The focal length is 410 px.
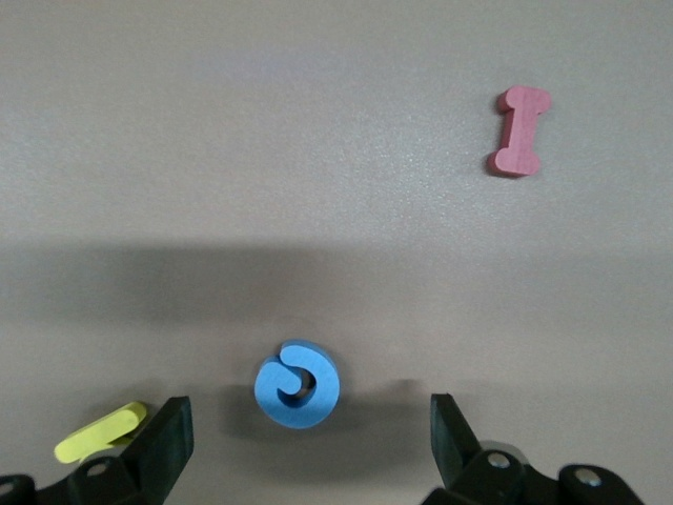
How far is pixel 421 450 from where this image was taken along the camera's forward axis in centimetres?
16.6

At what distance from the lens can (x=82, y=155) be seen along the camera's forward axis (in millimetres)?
152

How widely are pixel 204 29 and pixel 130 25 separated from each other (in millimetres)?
27

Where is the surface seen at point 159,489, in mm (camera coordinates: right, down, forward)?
(-54, 71, 121)

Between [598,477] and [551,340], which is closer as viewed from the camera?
[598,477]

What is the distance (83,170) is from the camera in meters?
0.153

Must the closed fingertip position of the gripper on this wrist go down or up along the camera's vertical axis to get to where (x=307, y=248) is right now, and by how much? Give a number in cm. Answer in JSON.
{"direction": "up", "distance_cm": 6.2}

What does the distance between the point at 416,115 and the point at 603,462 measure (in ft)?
0.534

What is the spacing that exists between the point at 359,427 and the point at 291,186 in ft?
0.328

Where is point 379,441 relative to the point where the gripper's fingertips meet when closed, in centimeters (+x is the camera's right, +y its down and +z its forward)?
(2.7, 1.6, 0.1)

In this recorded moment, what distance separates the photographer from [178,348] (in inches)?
6.26

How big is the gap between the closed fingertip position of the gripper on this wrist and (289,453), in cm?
2.3

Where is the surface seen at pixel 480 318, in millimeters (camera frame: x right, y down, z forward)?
(57, 26, 163)

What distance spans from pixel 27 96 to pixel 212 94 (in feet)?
0.224

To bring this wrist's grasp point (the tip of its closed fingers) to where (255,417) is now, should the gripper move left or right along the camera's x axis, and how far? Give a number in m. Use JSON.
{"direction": "left", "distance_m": 0.023}

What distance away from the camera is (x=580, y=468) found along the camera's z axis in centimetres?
9.8

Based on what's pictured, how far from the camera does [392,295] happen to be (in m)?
0.161

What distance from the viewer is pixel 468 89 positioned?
0.156 metres

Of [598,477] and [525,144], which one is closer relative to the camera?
[598,477]

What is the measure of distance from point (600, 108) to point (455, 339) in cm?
10.7

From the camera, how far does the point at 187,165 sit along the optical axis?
154mm

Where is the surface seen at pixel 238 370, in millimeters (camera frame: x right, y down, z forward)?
(-40, 46, 161)

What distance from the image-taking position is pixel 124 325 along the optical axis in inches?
6.20

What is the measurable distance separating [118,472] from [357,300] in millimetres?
94

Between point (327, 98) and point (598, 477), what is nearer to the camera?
point (598, 477)
